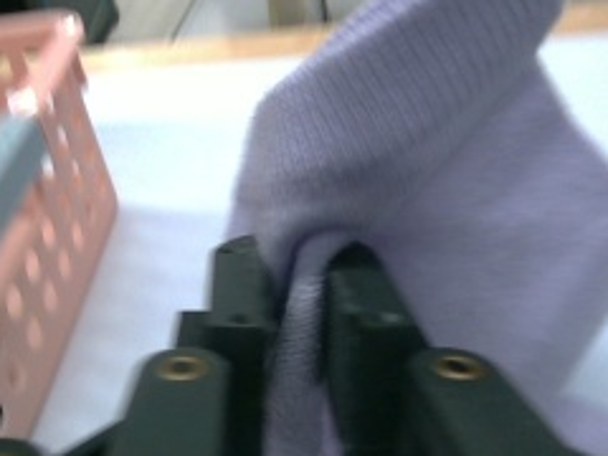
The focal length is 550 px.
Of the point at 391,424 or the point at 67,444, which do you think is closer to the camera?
the point at 391,424

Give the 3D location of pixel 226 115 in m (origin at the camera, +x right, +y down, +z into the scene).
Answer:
(-0.041, -0.059, 0.291)

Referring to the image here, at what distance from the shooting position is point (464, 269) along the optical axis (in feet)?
0.351

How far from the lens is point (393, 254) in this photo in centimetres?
10.4

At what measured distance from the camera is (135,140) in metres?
0.283

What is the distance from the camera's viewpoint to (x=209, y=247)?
0.221 metres

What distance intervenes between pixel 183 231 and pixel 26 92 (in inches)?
3.54

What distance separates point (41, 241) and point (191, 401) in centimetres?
13.3

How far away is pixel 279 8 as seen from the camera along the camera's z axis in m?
1.419

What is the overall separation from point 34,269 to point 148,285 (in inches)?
1.93

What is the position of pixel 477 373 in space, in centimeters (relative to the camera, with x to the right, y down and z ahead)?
(2.1, 1.8, 7.1)

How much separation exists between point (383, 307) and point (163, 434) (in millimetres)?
36

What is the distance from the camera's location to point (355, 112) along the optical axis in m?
0.087

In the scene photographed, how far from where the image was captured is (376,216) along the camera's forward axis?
3.83 inches

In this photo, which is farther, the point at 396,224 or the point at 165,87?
the point at 165,87

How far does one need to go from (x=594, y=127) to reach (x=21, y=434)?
252mm

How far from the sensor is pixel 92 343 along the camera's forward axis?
0.191 meters

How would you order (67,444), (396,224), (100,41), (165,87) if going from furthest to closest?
1. (100,41)
2. (165,87)
3. (67,444)
4. (396,224)

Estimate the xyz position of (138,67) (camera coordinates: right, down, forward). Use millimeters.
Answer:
(-112, -108, 365)

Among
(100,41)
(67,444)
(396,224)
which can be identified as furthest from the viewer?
(100,41)

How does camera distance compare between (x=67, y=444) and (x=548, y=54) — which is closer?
(x=67, y=444)

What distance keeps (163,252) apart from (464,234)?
0.146 m

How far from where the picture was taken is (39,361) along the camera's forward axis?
0.171 m
